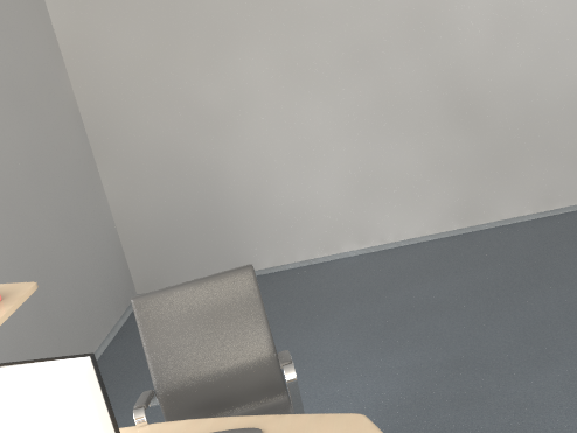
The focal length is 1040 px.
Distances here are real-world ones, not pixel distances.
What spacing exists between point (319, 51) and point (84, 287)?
2.15 meters

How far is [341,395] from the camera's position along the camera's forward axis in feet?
17.1

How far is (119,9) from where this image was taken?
7000 millimetres

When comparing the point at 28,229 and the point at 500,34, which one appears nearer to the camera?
the point at 28,229

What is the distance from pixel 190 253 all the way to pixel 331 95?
153cm

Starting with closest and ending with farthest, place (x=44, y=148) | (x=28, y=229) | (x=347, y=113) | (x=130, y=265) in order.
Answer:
(x=28, y=229), (x=44, y=148), (x=347, y=113), (x=130, y=265)

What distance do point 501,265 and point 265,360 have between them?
268 cm

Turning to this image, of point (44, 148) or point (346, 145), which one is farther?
point (346, 145)

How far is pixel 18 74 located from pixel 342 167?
2.17 m

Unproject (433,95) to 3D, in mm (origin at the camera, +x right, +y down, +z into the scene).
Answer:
(975, -816, 6883)

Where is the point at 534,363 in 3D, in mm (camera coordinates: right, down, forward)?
(1196, 718, 4968)

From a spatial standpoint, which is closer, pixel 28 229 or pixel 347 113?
pixel 28 229

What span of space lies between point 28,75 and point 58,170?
0.62 metres

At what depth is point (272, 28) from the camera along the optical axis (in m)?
6.90

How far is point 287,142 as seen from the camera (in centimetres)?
712

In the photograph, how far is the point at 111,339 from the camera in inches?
272

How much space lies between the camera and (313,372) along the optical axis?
5565 mm

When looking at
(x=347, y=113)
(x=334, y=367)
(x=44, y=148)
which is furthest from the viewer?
(x=347, y=113)

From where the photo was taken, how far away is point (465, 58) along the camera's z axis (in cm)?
678

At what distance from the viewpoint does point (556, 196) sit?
6.98 meters

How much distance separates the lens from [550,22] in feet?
21.8

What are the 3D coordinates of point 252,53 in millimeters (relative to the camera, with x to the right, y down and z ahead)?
(-234, -1093, 6966)

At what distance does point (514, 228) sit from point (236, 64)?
2.18 meters
